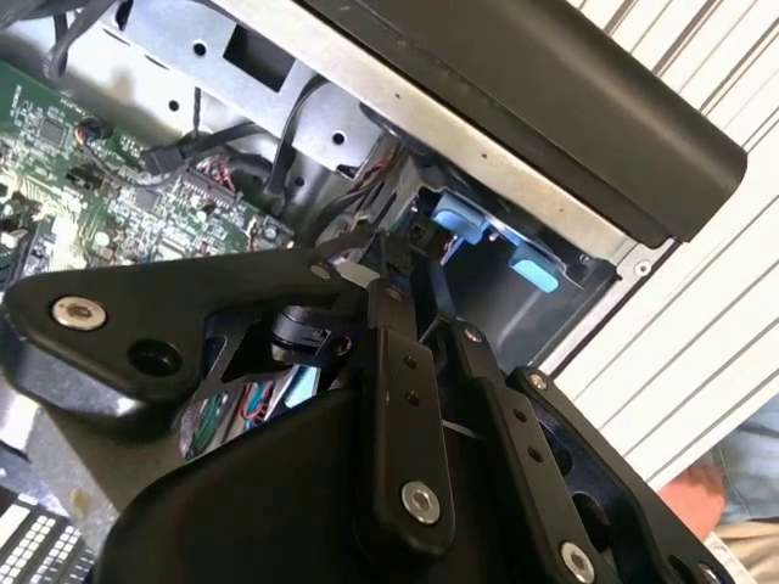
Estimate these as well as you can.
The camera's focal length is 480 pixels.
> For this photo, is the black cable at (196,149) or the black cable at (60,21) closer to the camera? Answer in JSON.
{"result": "black cable at (60,21)"}
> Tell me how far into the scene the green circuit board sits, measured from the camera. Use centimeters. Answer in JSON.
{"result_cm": 28.6}
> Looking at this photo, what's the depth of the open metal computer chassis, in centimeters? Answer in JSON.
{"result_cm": 12.0}
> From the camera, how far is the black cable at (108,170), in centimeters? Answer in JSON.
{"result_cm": 27.6}
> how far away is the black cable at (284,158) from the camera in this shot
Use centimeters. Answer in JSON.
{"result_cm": 19.8}
